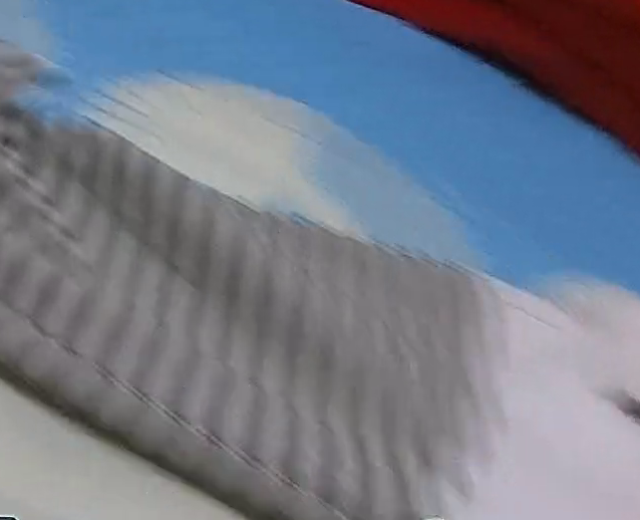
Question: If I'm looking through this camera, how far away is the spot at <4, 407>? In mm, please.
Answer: 262

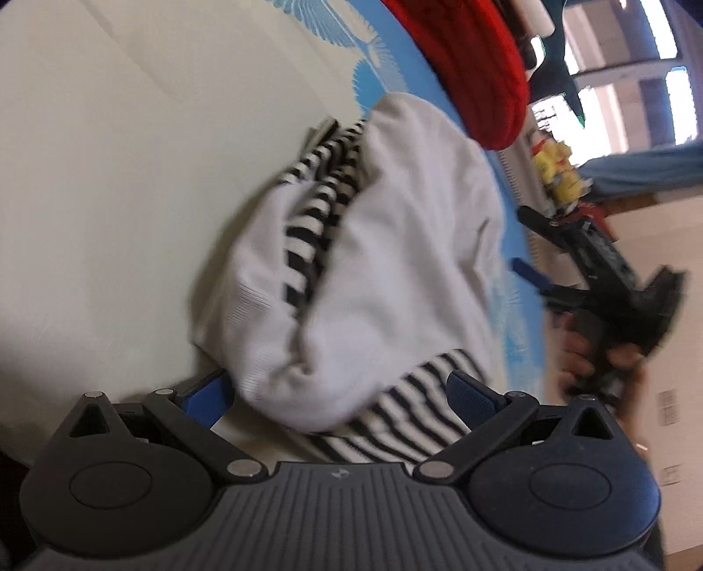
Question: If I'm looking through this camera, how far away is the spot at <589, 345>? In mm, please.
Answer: 239

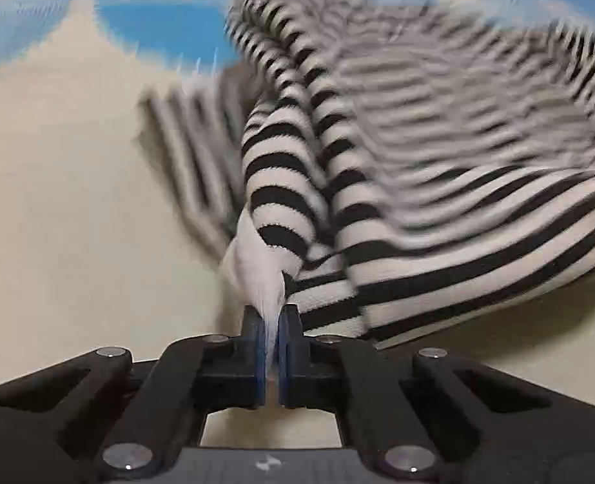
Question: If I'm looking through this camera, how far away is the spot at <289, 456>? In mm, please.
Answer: 63

